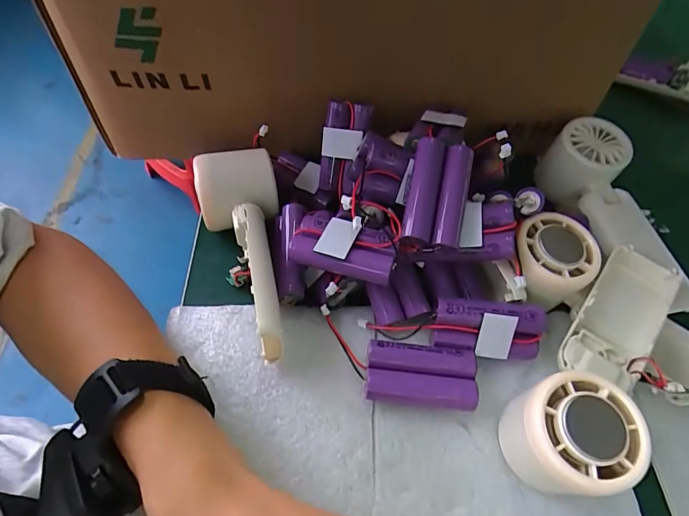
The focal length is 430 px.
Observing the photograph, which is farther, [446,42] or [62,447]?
[446,42]

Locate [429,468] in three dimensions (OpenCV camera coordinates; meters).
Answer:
(0.048, 0.119, 0.241)

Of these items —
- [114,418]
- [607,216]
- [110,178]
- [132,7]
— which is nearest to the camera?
[114,418]

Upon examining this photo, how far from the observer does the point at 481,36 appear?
1.130ft

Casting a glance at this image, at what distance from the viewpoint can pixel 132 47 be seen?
27.7 centimetres

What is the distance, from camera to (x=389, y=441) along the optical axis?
0.810ft

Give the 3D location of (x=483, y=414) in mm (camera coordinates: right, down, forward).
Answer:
(86, 96, 263)

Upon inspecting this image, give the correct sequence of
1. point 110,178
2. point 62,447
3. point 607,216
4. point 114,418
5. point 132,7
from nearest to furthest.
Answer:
point 114,418 < point 62,447 < point 132,7 < point 607,216 < point 110,178

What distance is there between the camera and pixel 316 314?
0.959 ft

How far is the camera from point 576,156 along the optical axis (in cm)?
33.3

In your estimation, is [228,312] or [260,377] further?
[228,312]

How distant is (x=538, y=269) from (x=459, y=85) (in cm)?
23.1

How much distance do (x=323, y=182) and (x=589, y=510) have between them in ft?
0.92

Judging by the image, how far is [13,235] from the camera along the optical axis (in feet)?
0.85

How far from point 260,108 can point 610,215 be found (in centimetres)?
28.3

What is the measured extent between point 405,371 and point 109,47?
282 mm

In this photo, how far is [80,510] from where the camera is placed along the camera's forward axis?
7.35 inches

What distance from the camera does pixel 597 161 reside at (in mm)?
327

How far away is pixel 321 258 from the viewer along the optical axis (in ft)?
0.85

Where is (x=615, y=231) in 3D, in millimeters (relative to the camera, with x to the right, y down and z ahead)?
(194, -19, 306)

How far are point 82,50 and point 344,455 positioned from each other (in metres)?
0.31

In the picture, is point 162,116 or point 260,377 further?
point 162,116

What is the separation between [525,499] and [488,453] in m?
0.03
